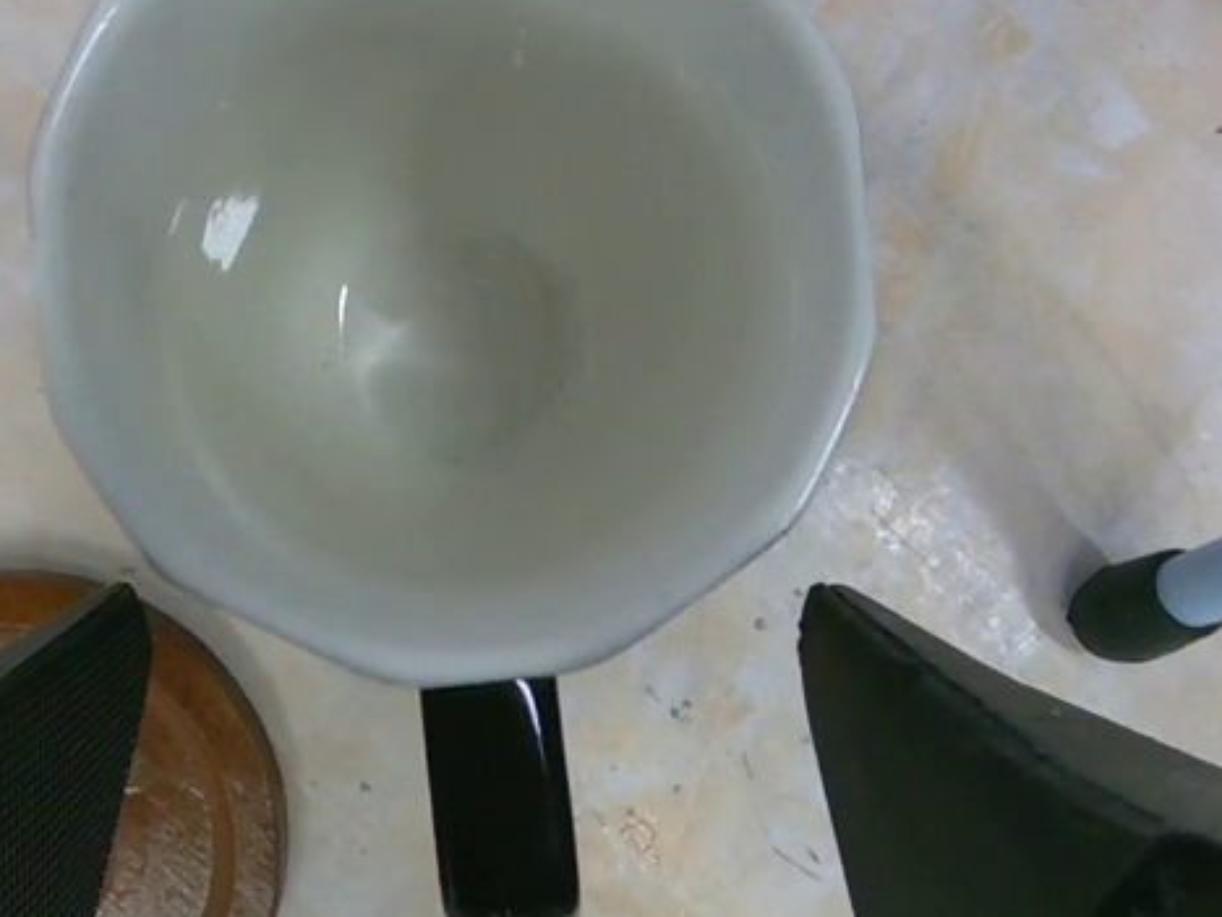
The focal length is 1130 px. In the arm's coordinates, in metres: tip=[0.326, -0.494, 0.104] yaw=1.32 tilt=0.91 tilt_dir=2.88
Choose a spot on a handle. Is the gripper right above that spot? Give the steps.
Handle: at (513, 858)
Spot straight below the gripper: (473, 614)
Offset right in the image ≈ 0.004 m
Offset up in the image ≈ -0.025 m
Image right, in the arm's axes = (cos(yaw), sin(yaw)) = (cos(1.32), sin(1.32)) = (0.248, 0.969)
Image up, in the arm's axes = (-sin(yaw), cos(yaw)) = (-0.969, 0.248)
Move = offset right · image right + offset up · image up = 0.004 · (0.248, 0.969) + (-0.025) · (-0.969, 0.248) = (0.025, -0.002) m
New position = tip + move = (0.326, -0.494) + (0.025, -0.002) = (0.351, -0.496) m
Length of the move = √(0.025² + (-0.002)²) = 0.025 m
Lined up (within 0.02 m)? 0.025 ≥ 0.02, so no
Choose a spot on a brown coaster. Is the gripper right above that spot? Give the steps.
Brown coaster: at (197, 860)
Spot straight below the gripper: (473, 614)
Offset right in the image ≈ -0.053 m
Offset up in the image ≈ -0.056 m
Image right, in the arm's axes = (cos(yaw), sin(yaw)) = (cos(1.32), sin(1.32)) = (0.248, 0.969)
Image up, in the arm's axes = (-sin(yaw), cos(yaw)) = (-0.969, 0.248)
Move = offset right · image right + offset up · image up = -0.053 · (0.248, 0.969) + (-0.056) · (-0.969, 0.248) = (0.041, -0.065) m
New position = tip + move = (0.326, -0.494) + (0.041, -0.065) = (0.367, -0.559) m
Length of the move = √(0.041² + (-0.065)²) = 0.077 m
Lined up (within 0.02 m)? 0.077 ≥ 0.02, so no
